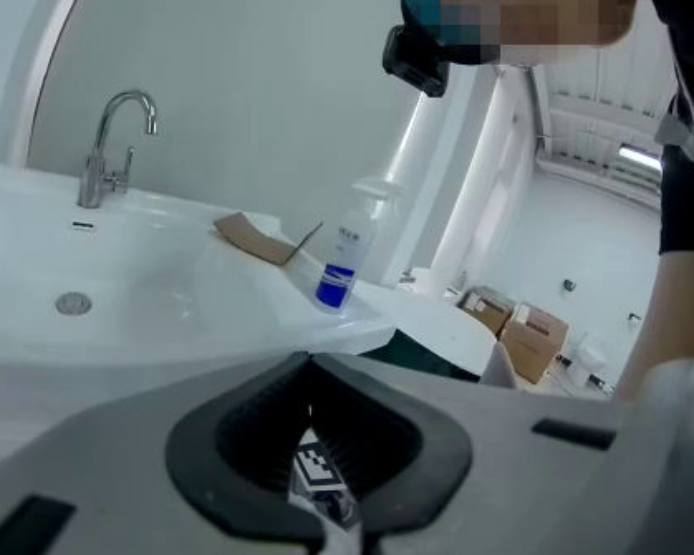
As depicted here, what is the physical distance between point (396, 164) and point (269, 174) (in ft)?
2.67

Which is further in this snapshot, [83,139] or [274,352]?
[83,139]

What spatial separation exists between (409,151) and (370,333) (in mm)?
1239

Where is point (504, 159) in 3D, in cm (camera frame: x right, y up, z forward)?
(190.3, 129.1, 253.1)

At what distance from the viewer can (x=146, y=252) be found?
1.220 feet

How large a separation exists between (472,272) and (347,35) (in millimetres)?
2808

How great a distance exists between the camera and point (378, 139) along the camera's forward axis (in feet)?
3.73

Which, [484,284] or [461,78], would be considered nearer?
[461,78]

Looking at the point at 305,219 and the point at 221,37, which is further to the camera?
the point at 305,219

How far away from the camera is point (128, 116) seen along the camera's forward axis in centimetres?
42.9

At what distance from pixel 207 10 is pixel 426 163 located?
122.2 cm

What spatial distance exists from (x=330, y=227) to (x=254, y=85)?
744mm

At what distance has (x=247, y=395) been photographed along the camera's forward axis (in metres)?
0.07

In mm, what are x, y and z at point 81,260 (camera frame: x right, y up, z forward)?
(-426, 6, 270)

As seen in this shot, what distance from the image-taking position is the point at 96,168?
30.7 centimetres

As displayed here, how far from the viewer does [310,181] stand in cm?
99.4

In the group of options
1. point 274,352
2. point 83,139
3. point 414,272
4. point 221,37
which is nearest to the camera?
point 274,352

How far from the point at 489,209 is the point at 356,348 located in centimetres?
300.0

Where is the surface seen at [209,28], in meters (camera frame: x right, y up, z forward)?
(-0.379, 0.717, 0.427)

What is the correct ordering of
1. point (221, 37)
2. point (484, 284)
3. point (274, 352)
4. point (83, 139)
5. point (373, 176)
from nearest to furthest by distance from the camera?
point (274, 352)
point (83, 139)
point (221, 37)
point (373, 176)
point (484, 284)

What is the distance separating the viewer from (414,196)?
132.3 cm

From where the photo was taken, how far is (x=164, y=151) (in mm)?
555

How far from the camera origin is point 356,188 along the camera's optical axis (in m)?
0.39
